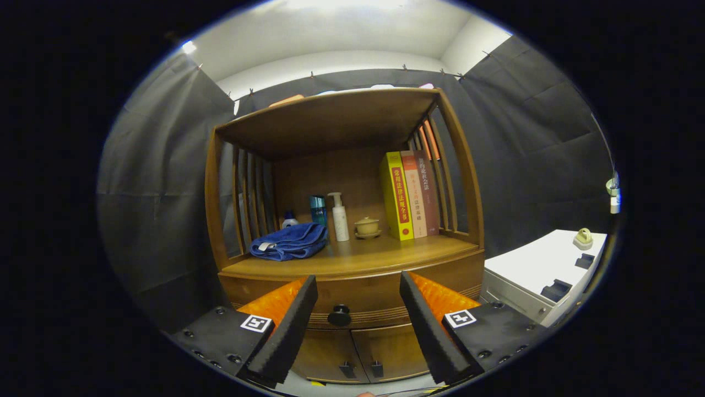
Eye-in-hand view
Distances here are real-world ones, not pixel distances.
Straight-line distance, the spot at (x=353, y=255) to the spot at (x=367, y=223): 183 millimeters.
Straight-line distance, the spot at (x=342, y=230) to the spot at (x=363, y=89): 481 millimeters.
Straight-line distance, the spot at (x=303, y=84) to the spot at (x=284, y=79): 268 millimeters.
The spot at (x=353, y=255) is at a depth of 398 millimeters.
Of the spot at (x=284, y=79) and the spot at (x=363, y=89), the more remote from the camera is the spot at (x=284, y=79).
